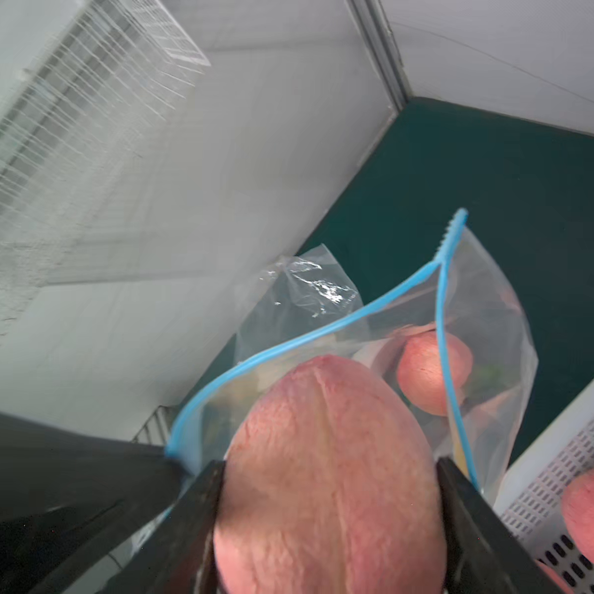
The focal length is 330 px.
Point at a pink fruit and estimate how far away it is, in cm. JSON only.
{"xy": [328, 508], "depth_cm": 7.2}
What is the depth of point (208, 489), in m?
0.080
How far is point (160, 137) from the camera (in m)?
0.440
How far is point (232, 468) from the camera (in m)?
0.084
